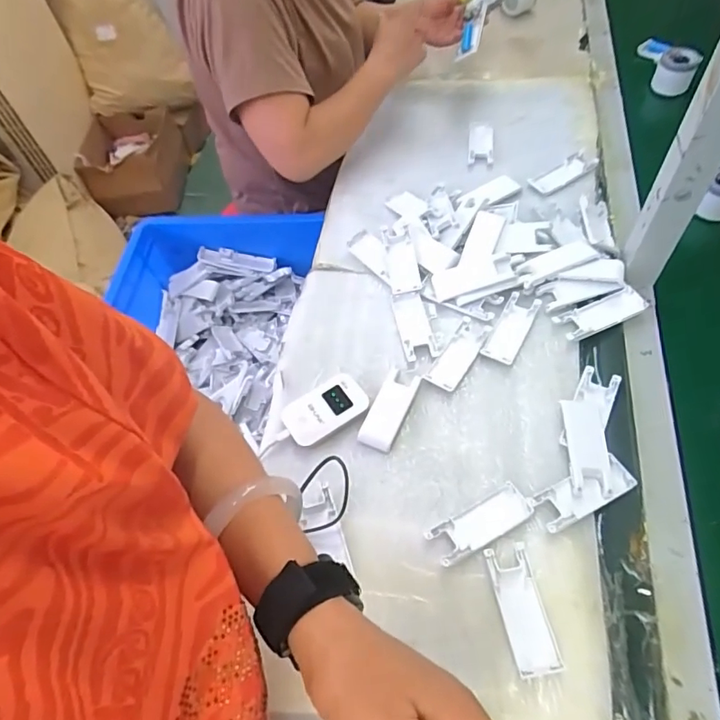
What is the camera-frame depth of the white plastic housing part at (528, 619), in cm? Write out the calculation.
Edges: (491, 548), (532, 678)
Physical span across the line of sight ≈ 12.4 cm
Apparent span = √((532 - 491)² + (678 - 548)²) = 136 px
Focal length ≈ 500 px
Distance from the camera = focal length × physical span / apparent span = 500 × 12.4 / 136 = 45.6 cm
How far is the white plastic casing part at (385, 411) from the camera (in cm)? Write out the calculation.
Edges: (414, 374), (378, 450)
Physical span across the line of sight ≈ 9.9 cm
Apparent span = √((414 - 378)² + (450 - 374)²) = 84 px
Distance from the camera = focal length × physical span / apparent span = 500 × 9.9 / 84 = 58.9 cm
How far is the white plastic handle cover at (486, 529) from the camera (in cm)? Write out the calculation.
Edges: (441, 560), (534, 504)
Physical span across the line of sight ≈ 11.0 cm
Apparent span = √((534 - 441)² + (560 - 504)²) = 109 px
Distance from the camera = focal length × physical span / apparent span = 500 × 11.0 / 109 = 50.5 cm
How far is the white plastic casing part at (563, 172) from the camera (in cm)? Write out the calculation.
Edges: (537, 192), (596, 158)
Physical span across the line of sight ≈ 10.6 cm
Apparent span = √((596 - 537)² + (192 - 158)²) = 68 px
Distance from the camera = focal length × physical span / apparent span = 500 × 10.6 / 68 = 77.9 cm
